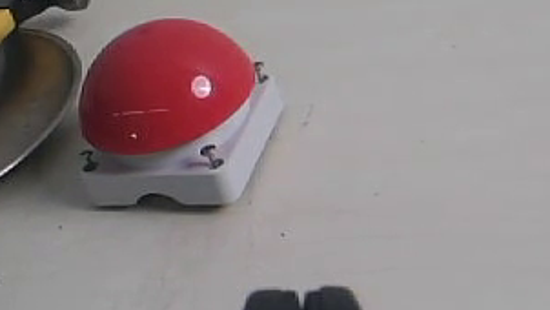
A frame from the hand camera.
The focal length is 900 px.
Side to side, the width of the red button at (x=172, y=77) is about 3.5 in.
